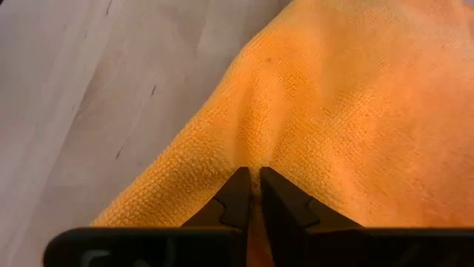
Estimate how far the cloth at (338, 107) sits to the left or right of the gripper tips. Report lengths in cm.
right 4.2
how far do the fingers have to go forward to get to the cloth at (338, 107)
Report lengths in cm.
2.4
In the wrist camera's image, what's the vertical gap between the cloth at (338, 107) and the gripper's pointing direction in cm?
up 2.6
